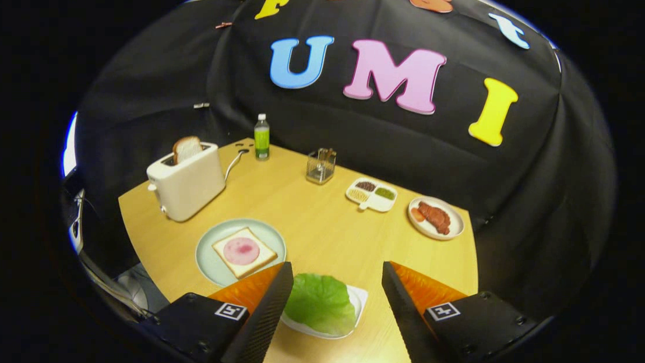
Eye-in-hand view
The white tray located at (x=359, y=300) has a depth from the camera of 26.6 cm.
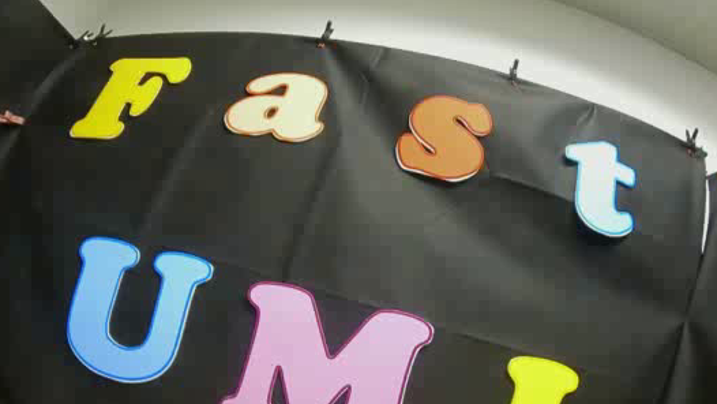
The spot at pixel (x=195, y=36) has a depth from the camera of 115.4 cm.
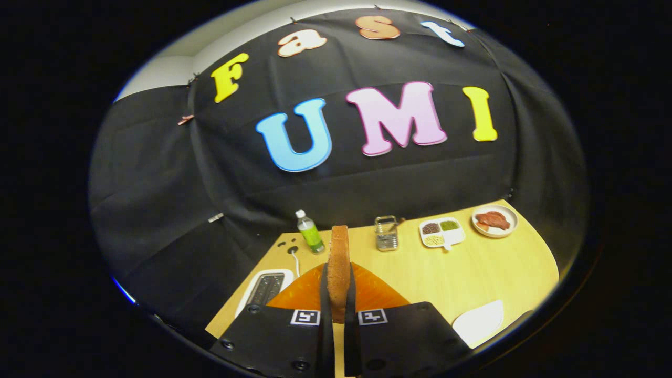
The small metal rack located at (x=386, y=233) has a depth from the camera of 56.6 cm.
